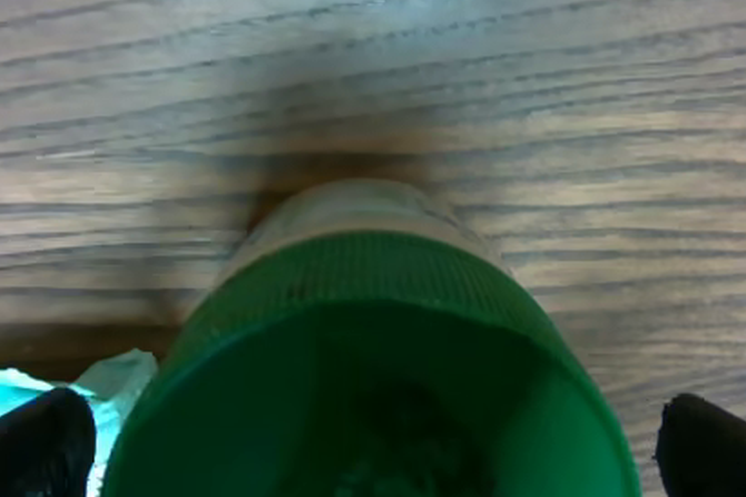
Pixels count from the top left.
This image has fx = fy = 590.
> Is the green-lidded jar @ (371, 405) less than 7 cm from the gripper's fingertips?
Yes.
